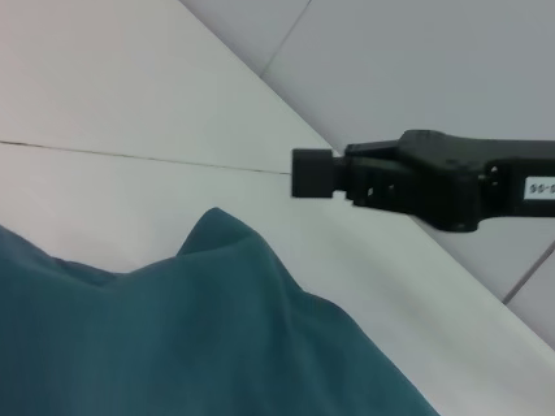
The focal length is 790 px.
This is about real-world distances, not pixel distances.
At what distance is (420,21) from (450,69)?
0.206 feet

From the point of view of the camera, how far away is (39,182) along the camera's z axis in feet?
1.412

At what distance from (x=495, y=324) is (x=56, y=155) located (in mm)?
423

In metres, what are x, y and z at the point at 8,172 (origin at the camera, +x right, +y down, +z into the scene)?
(-0.140, -0.019, 0.421)

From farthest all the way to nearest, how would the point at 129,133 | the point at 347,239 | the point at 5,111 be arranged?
the point at 347,239, the point at 129,133, the point at 5,111

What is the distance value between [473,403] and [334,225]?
0.194 m

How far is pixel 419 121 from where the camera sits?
0.828m

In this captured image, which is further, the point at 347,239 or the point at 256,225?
the point at 347,239

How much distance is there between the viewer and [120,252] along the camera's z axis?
0.420 m

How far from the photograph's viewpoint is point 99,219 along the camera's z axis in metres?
0.438

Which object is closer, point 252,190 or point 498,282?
point 252,190

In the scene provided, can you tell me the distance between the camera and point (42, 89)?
0.532 metres

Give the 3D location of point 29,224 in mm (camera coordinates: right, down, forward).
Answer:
(-121, 8, 394)

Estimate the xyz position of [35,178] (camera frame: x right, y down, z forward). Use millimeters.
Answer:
(-129, -16, 433)

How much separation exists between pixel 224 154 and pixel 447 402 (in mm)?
262

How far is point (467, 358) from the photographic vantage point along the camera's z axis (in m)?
0.595

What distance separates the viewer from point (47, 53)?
591 mm

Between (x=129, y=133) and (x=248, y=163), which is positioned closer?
(x=129, y=133)

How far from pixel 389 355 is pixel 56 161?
9.47 inches

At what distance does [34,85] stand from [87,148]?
0.067m

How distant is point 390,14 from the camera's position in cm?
84.6

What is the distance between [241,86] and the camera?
84.7 centimetres

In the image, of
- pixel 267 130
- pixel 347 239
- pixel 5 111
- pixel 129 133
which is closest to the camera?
pixel 5 111
